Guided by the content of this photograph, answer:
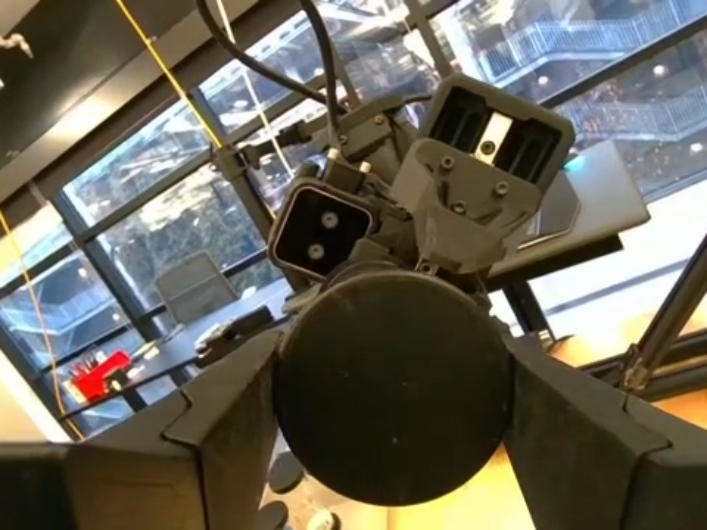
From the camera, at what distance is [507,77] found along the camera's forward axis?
9.978ft

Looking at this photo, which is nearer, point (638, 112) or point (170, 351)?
point (170, 351)

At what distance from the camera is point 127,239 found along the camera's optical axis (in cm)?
373.3

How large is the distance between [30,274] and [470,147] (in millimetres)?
4654

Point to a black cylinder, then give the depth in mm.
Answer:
(391,389), 92 mm

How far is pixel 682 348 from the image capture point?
541 mm

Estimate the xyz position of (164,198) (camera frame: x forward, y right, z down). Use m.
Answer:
(3.579, -1.439, -0.509)

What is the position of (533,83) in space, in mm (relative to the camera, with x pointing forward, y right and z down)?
(3044, 1138, -1150)

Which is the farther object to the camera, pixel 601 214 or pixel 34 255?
pixel 34 255

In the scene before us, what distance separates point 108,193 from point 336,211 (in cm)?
391.4

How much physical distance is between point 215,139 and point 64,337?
7.700 ft

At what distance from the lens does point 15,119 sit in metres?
3.360

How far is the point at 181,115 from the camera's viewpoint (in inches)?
132.27

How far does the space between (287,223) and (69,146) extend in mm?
3818

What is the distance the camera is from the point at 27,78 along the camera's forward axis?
3.256 meters

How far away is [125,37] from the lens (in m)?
3.071

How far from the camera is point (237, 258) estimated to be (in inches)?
142.92

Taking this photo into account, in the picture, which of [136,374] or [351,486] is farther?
[136,374]
